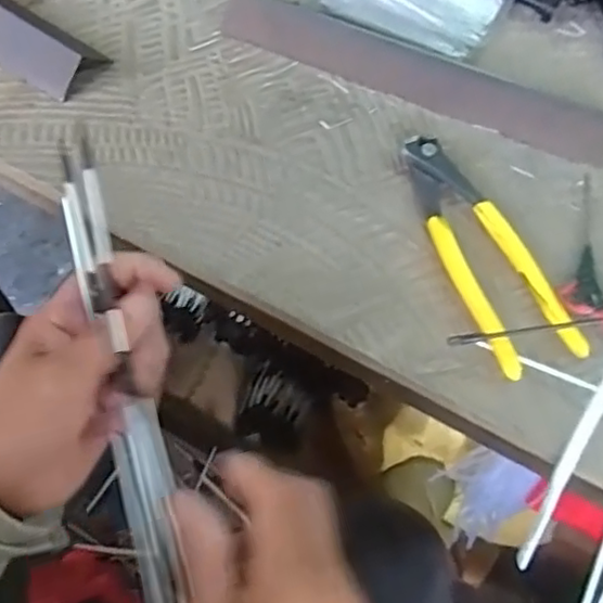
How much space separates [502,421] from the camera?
1.254 ft

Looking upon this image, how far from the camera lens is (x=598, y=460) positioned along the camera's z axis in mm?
380

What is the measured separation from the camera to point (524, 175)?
456 millimetres

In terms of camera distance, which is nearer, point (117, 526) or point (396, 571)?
point (396, 571)

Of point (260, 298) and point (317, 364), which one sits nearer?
point (260, 298)

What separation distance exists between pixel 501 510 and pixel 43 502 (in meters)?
0.688

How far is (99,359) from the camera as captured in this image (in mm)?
296

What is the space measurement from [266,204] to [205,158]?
5.4 centimetres

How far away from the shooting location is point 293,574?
0.921 ft

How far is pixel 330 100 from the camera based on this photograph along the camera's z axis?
18.52 inches

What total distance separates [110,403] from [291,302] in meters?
0.121

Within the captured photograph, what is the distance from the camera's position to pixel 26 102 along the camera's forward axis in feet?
1.472

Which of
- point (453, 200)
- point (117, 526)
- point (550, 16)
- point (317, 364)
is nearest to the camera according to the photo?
point (453, 200)

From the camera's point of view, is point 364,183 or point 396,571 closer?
point 364,183

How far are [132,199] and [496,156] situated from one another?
9.64 inches

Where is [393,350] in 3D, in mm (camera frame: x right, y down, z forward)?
(51, 26, 389)

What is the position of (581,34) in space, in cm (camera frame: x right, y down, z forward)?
(22.2, -21.2, 52.8)

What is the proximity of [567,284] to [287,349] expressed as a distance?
21.42 inches

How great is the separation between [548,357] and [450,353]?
0.058 meters

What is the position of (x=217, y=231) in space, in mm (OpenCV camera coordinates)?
(-51, -43, 410)

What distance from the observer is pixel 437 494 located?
955mm

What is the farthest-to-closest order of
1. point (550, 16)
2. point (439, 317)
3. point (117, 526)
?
1. point (117, 526)
2. point (550, 16)
3. point (439, 317)

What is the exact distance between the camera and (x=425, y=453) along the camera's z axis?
0.972 meters
